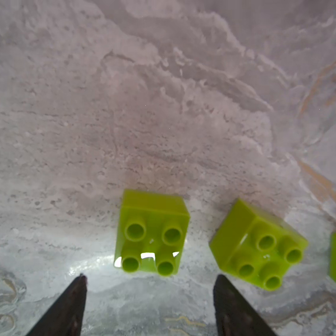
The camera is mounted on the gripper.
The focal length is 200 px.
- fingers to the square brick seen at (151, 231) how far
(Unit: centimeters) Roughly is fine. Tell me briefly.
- The distance from the fingertips to the square brick seen at (151, 231) is 3 centimeters.
